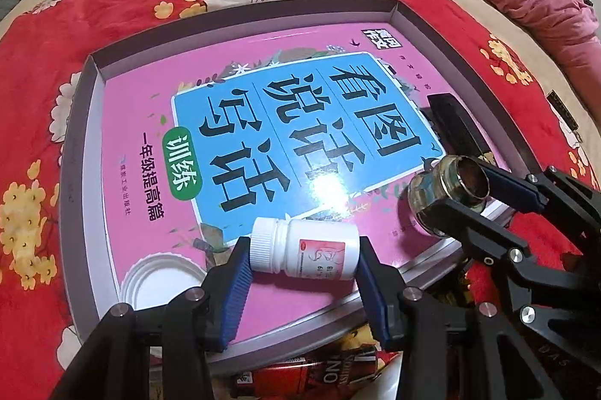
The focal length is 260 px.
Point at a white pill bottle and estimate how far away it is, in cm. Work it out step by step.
Location: (321, 256)
Edge pixels: (250, 244), (359, 253)
Span in the image = sqrt((359 - 250)^2 + (253 - 244)^2) = 109 px
Real span ≈ 4.5 cm
Depth = focal length * real span / span in the image = 260 * 4.5 / 109 = 10.7 cm
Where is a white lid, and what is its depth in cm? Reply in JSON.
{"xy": [160, 283], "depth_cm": 10.6}
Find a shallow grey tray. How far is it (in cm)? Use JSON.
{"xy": [89, 117], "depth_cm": 13.7}
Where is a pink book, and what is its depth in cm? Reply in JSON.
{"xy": [145, 141], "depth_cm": 14.7}
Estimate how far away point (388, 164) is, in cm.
16.1
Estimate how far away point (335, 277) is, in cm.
10.7
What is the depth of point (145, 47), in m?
0.166
